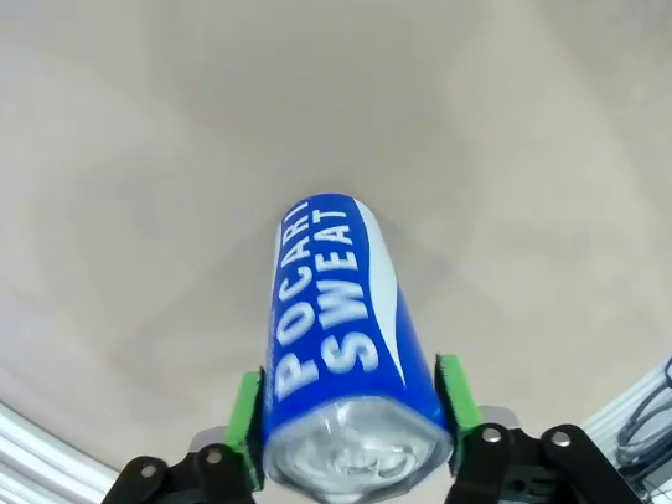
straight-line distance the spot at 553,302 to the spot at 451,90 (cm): 15.4
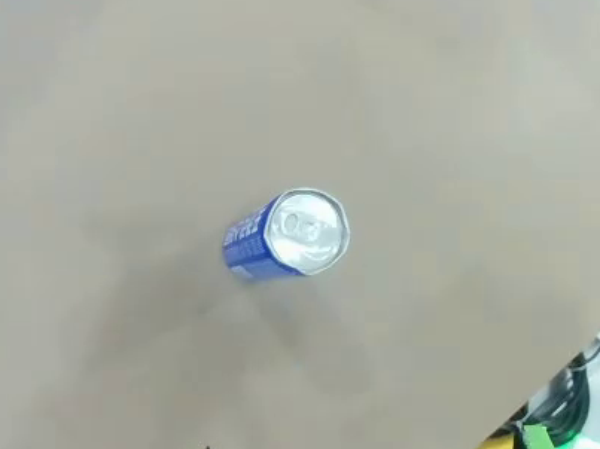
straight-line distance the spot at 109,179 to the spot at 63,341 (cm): 12.6
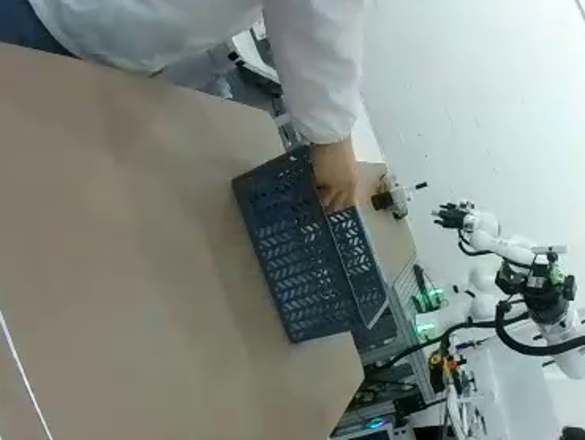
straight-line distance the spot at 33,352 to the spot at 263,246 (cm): 49.1
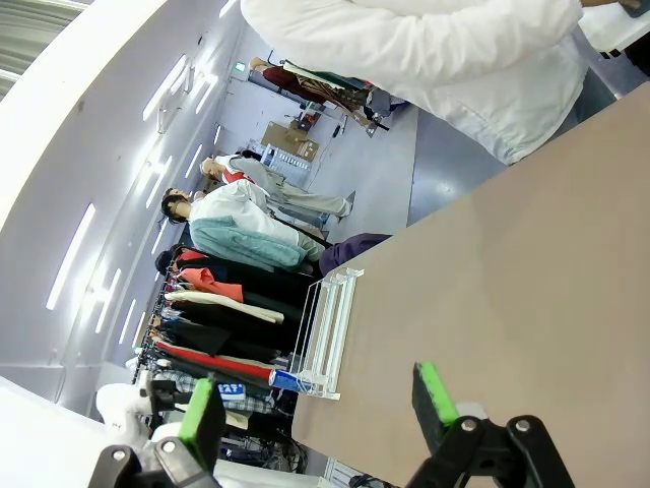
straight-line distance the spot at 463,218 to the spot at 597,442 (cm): 51.0
